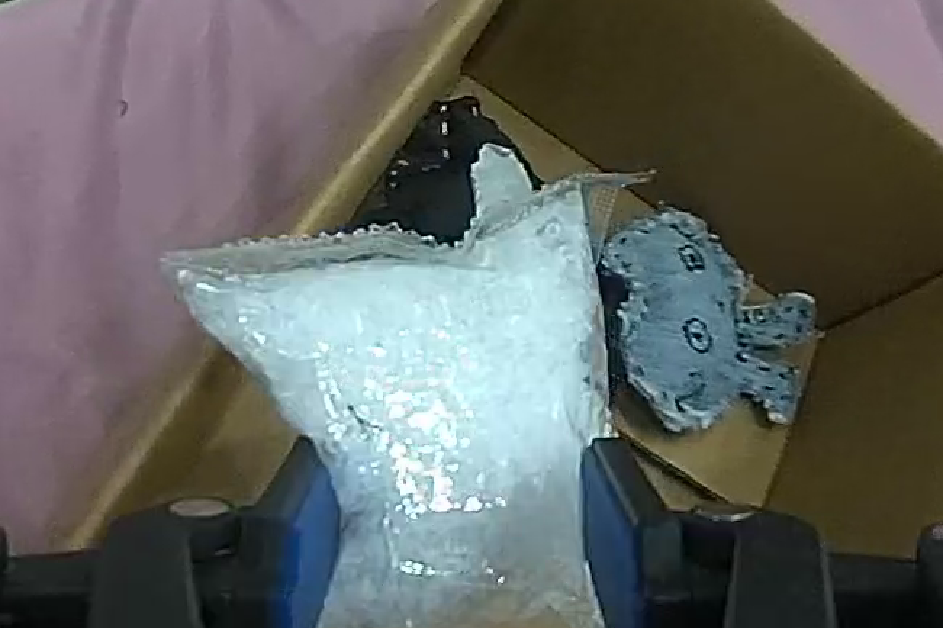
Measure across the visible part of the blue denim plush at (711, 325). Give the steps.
Physical size ≈ 5.5 cm
Endpoints: (700, 218), (721, 419)
Size in pixels = √((721 - 700)² + (419 - 218)²) = 202 px
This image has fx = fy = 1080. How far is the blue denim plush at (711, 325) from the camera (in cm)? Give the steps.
Distance from the camera = focal length × physical size / size in pixels = 1080 × 5.5 / 202 = 29.4 cm
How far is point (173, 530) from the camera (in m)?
0.093
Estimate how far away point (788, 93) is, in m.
0.250
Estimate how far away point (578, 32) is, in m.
0.269
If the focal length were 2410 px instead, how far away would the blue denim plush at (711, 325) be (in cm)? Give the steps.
Distance from the camera = focal length × physical size / size in pixels = 2410 × 5.5 / 202 = 65.6 cm
